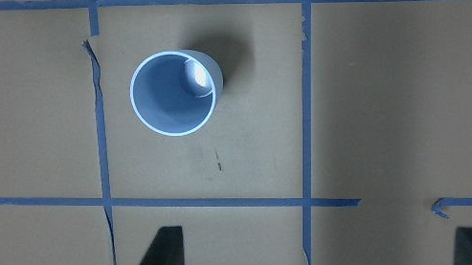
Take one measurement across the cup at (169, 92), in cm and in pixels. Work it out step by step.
Physical size ≈ 8.3 cm
Edge pixels: (130, 92), (220, 92)
Size in the image = 220 − 130 = 90 px
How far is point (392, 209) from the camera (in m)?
0.522
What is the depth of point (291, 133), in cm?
51.2
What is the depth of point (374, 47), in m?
0.493
